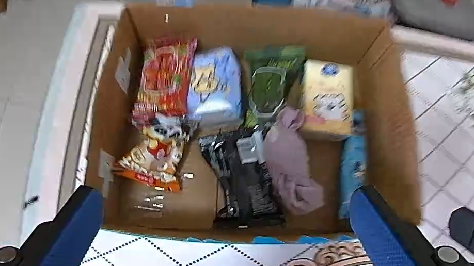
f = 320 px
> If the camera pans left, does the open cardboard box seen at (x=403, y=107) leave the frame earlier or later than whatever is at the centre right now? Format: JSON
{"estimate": "earlier"}
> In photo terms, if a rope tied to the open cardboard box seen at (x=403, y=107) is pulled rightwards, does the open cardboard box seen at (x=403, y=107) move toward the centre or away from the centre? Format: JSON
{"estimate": "away from the centre"}
